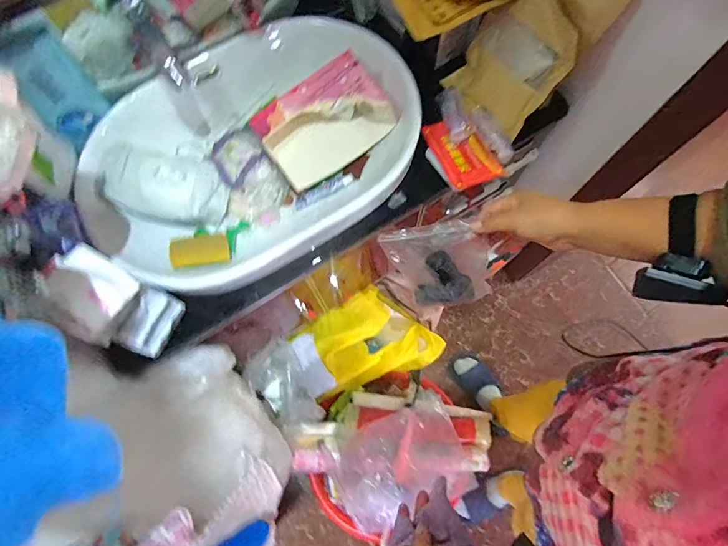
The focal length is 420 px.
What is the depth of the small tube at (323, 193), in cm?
76.7
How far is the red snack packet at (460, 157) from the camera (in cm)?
73.2
